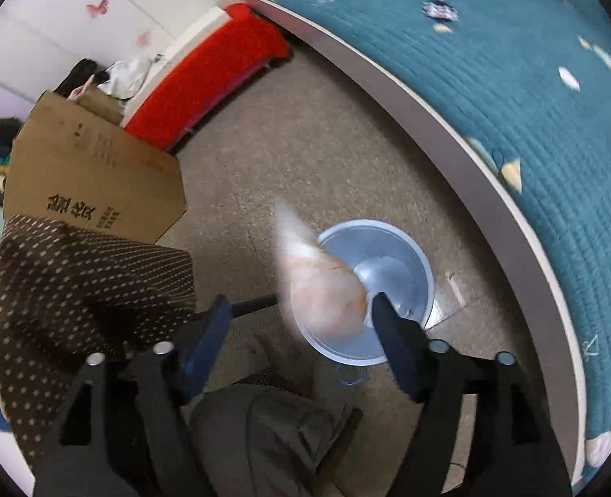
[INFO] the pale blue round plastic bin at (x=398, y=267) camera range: 59.9 cm.
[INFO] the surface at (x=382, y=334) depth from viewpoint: 9.4 cm.
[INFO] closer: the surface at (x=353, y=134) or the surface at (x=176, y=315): The surface at (x=176, y=315).
